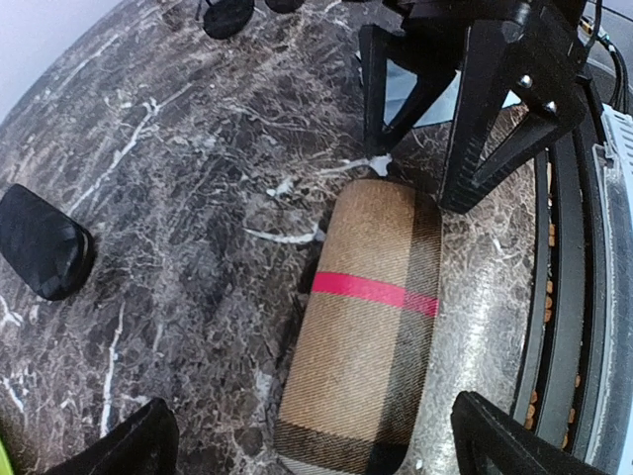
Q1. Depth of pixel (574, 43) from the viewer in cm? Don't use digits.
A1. Nine centimetres.

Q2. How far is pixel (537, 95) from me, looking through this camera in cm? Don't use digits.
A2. Ten centimetres.

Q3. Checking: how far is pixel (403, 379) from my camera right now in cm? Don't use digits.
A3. Thirteen centimetres.

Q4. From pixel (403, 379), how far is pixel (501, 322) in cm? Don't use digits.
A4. Eight centimetres.

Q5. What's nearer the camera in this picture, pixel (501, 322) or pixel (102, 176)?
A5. Pixel (501, 322).

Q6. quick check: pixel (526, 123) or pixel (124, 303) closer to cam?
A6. Pixel (526, 123).

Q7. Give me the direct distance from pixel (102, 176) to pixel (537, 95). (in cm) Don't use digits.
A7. Thirty-one centimetres.

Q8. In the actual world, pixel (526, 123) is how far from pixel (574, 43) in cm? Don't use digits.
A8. Four centimetres.

